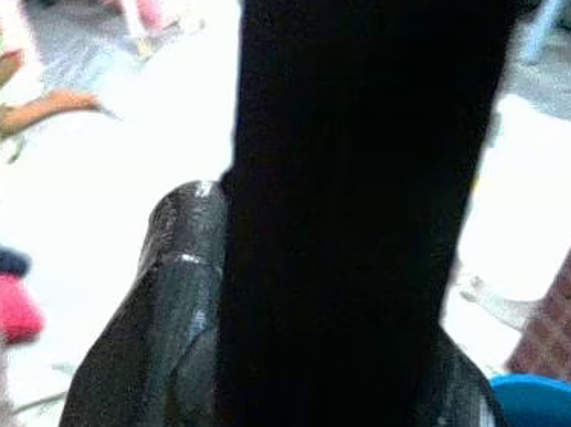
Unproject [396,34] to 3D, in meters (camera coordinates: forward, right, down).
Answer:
(0.056, 0.009, -0.016)

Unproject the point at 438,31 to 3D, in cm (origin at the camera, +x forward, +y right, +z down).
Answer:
(5.6, 1.3, -1.6)

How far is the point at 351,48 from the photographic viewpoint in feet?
0.183

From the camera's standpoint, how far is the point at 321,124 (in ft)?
0.186

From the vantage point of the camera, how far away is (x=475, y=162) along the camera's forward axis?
0.193ft

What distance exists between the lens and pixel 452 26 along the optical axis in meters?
0.056

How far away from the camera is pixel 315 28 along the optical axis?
0.055 m

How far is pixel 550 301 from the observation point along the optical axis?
3.622ft

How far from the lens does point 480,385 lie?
7.2cm

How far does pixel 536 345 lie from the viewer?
1.135m

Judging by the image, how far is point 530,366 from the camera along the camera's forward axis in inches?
45.42

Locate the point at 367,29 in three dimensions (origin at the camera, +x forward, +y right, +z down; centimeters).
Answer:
(5.5, 0.7, -1.6)
